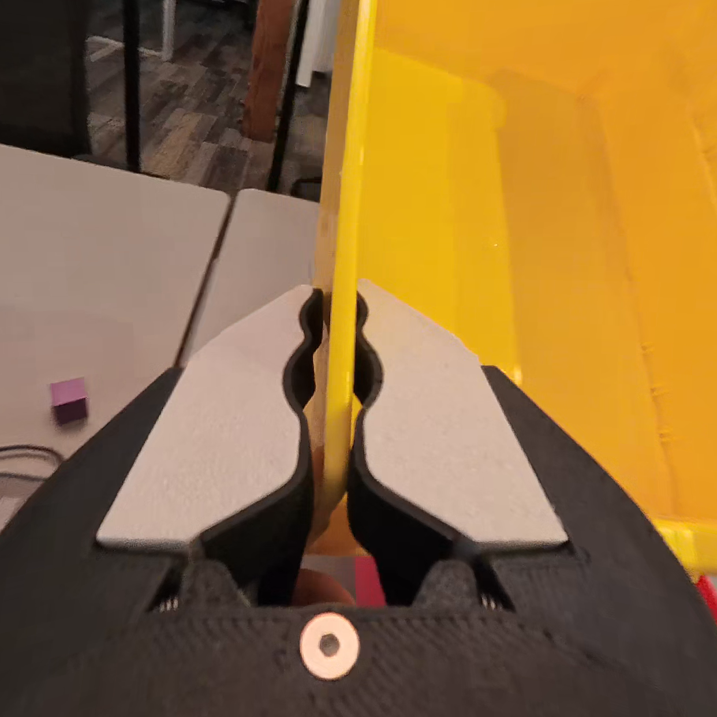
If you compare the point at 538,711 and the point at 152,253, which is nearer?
the point at 538,711

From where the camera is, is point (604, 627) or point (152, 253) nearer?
point (604, 627)

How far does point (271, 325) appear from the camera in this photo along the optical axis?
0.343 feet

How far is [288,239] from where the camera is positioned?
671 millimetres

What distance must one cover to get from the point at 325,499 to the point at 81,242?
58.7 centimetres

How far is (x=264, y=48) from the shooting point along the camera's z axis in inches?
92.19

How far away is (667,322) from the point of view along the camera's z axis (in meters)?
0.246

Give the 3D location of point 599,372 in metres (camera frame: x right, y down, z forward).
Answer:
(0.118, 0.005, 0.239)

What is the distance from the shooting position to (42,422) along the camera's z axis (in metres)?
0.376

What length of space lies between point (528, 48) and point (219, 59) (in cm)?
447.4

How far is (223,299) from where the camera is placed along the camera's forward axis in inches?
21.18

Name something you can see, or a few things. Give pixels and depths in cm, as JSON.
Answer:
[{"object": "yellow bin", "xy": [588, 249], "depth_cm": 25.8}]

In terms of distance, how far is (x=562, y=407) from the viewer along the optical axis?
22.6 centimetres

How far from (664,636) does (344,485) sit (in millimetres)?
59

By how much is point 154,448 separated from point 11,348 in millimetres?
451

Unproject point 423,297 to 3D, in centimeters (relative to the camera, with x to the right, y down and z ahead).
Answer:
(2.8, -2.9, 21.3)

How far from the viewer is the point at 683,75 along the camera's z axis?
0.834ft
